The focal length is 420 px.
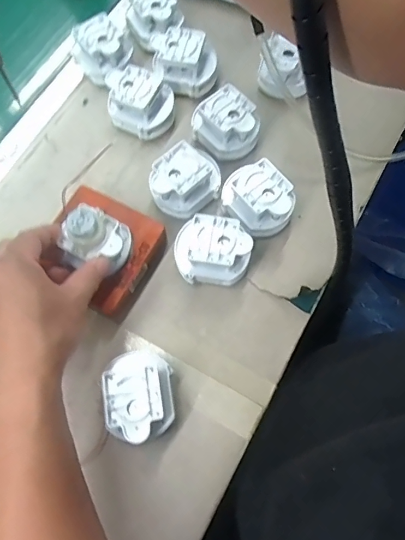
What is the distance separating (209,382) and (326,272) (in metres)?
0.148

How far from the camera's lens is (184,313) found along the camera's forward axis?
1.333 feet

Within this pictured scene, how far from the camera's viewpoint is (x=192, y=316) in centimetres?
40.6

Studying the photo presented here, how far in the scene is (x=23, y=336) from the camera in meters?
0.282

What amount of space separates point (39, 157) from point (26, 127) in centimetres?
5.0

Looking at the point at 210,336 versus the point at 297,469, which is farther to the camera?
the point at 210,336

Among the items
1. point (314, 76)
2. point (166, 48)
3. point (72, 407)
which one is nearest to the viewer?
point (314, 76)

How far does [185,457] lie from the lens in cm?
36.4

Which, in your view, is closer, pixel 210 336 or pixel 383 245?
pixel 210 336

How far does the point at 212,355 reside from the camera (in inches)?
15.43

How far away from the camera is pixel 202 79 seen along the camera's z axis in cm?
46.6

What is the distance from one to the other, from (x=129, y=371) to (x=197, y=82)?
1.043ft

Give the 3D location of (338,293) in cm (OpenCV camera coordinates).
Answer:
(17.4, 3.0, 54.5)

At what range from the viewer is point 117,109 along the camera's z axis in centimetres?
45.1

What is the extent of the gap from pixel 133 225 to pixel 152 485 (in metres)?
0.230

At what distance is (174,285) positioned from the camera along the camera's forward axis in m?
0.414

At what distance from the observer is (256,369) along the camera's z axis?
387mm

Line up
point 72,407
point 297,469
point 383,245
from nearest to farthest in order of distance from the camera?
point 297,469, point 72,407, point 383,245

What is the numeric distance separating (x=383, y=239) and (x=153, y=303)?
67.5cm

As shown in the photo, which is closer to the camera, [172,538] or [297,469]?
[297,469]

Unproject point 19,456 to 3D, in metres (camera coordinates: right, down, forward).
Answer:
(-0.110, 0.113, 0.256)

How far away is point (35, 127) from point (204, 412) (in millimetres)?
365

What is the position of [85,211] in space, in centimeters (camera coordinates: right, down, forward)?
(-9.7, -4.9, 35.5)
